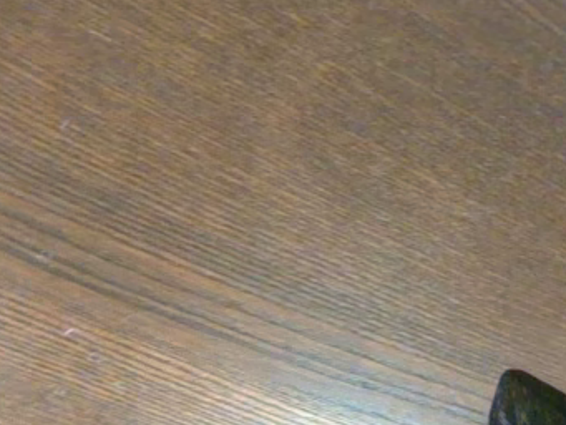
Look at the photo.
How far does the spot at <284, 173> lie from the point of view of this shot? No need to be exact. -> 20 cm
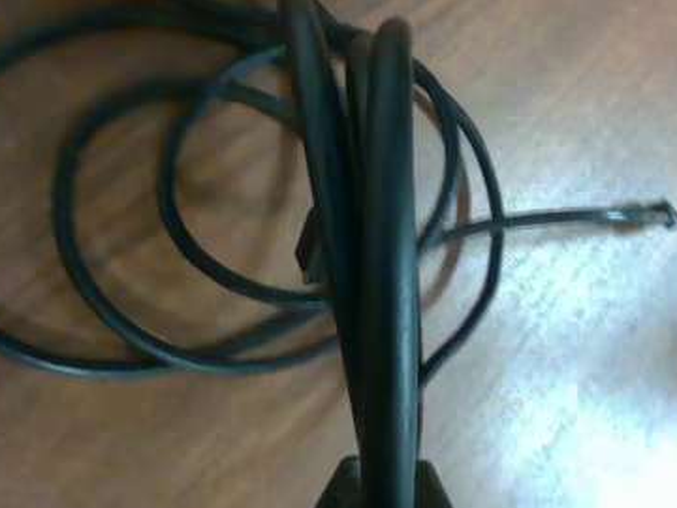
How far does the spot at <87, 429> lie from the point of view of this shot? No need to be exact. -> 20 cm
